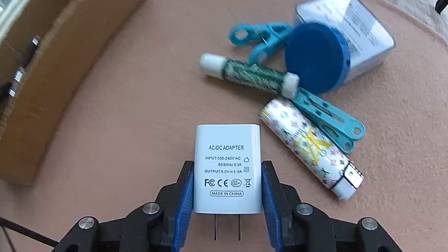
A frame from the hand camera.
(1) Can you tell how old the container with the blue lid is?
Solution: No, I can't tell its age from the photo.
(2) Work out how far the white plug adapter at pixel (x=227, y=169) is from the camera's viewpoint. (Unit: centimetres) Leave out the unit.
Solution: 10.3
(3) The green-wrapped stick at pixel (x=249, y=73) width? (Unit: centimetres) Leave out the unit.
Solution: 1.5
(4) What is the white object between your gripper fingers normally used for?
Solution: It plugs into a wall outlet to power or charge electronic devices.
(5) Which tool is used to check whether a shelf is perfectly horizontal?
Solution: A spirit level
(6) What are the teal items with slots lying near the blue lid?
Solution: Plastic clothespins
